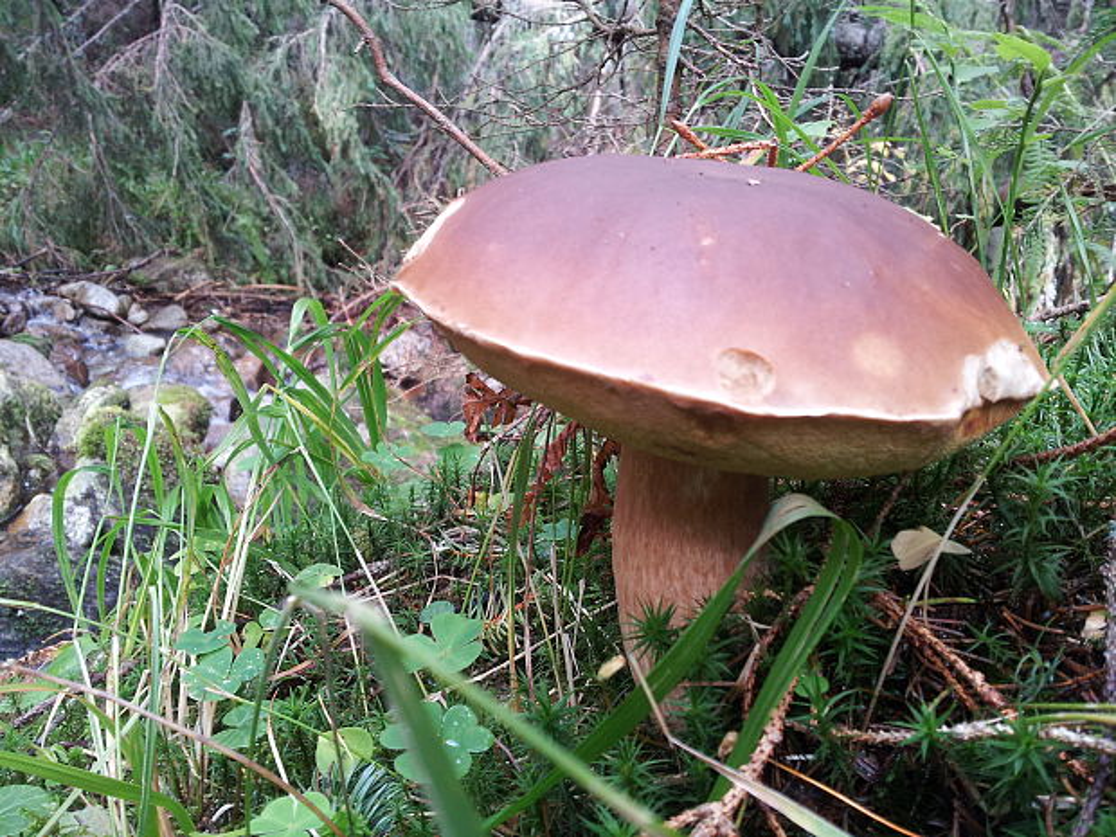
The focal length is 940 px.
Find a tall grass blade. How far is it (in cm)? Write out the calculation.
Position in the image: (670, 657)
Edges: (494, 827), (810, 499)
Size in the image = sqrt((810 - 494)^2 + (827 - 499)^2) = 455 px
Physical size: about 11.9 cm
Distance from the camera = focal length * physical size / size in the image = 940 * 11.9 / 455 = 24.6 cm
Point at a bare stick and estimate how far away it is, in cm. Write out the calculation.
Position in the image: (850, 130)
Edges: (794, 170), (893, 96)
Size in the image = sqrt((893 - 794)^2 + (170 - 96)^2) = 124 px
Physical size: about 4.2 cm
Distance from the camera = focal length * physical size / size in the image = 940 * 4.2 / 124 = 31.8 cm
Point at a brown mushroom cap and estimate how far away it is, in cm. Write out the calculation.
Position in the image: (726, 314)
Edges: (413, 249), (1044, 378)
Size in the image = sqrt((1044 - 413)^2 + (378 - 249)^2) = 644 px
Physical size: about 16.6 cm
Distance from the camera = focal length * physical size / size in the image = 940 * 16.6 / 644 = 24.2 cm
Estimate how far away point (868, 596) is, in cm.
28.3
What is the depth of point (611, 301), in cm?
23.6
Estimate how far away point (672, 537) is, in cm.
29.1
